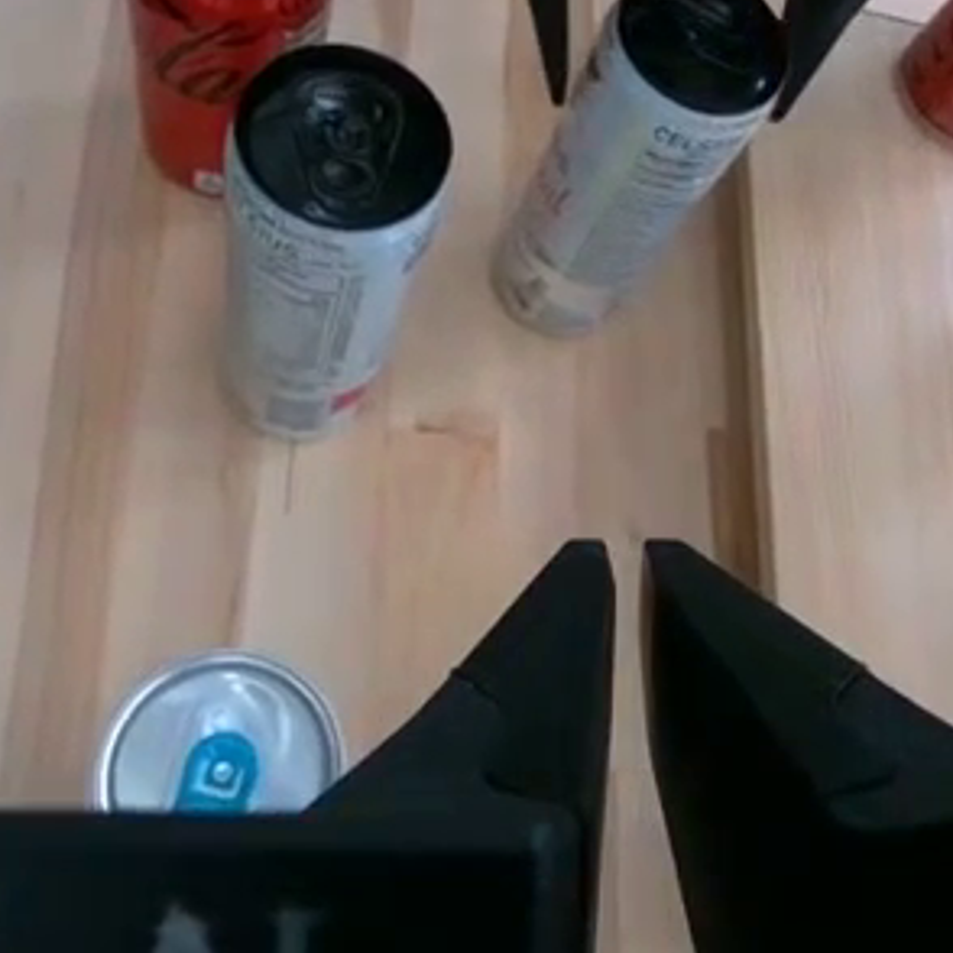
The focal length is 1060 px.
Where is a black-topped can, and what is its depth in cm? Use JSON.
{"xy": [338, 134], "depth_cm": 26.3}
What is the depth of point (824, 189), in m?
0.45
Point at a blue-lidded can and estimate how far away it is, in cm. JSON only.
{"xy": [222, 743], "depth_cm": 22.6}
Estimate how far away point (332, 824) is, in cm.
3.6
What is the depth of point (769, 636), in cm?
8.1
